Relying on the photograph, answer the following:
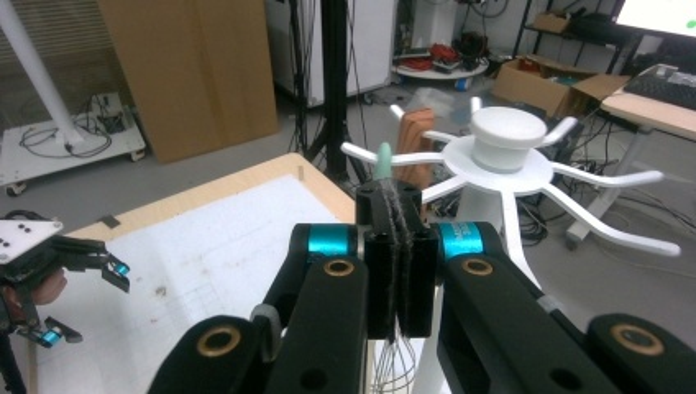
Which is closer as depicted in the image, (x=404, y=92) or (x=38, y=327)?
(x=38, y=327)

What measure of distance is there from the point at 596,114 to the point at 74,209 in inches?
125.64

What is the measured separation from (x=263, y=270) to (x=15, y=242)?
33.0 centimetres

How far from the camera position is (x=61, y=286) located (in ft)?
1.510

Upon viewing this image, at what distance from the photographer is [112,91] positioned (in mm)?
2490

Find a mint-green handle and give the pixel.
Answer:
(383,155)

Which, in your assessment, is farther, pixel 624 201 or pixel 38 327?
pixel 624 201

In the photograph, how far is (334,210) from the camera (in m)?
0.758

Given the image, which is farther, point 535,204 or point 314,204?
point 535,204

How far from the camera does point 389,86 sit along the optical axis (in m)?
2.924

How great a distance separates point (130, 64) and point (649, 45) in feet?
10.223

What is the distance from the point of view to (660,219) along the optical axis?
5.420 ft

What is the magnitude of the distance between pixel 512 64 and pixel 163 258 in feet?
8.864

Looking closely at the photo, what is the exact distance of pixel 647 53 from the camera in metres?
2.343

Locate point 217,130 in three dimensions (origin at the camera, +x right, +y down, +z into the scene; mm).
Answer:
(-769, -385, 2090)

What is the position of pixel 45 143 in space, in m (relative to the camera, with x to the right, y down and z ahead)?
(-1.735, -0.300, 2.022)

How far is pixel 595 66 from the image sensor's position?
2615 millimetres

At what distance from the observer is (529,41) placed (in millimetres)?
2982

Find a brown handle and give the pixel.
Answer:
(416,130)
